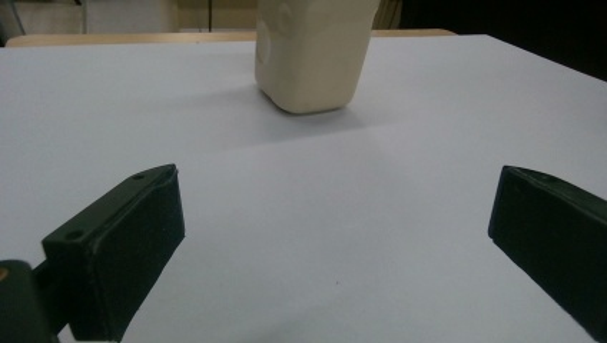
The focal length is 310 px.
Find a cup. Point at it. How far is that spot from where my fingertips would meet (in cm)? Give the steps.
Where the fingertips would meet: pixel (331, 189), depth: about 11.2 cm
Cup: pixel (312, 53), depth: about 23.8 cm
Ahead = object depth - fingertip depth = 23.8 - 11.2 = 12.6 cm
Right of the fingertips: about -0.2 cm
Down from the fingertips: about -9.7 cm
Straight-line distance = sqrt(ahead^2 + right^2 + down^2) = sqrt(12.6^2 + (-0.2)^2 + (-9.7)^2) = 15.9 cm
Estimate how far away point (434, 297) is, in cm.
16.0
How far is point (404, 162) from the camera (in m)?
0.250
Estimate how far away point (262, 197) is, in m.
0.197
